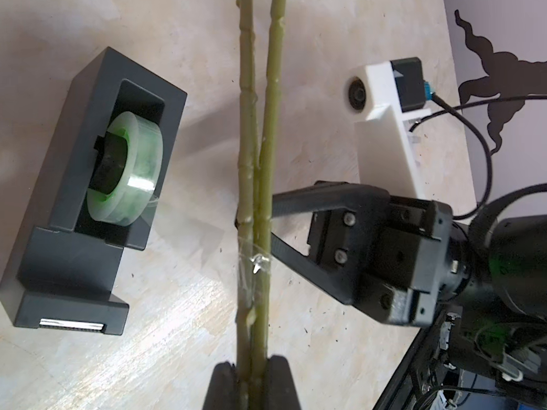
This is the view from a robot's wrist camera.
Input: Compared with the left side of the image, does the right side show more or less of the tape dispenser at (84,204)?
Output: Less
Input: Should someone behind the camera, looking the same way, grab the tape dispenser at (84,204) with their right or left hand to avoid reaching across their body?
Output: Left
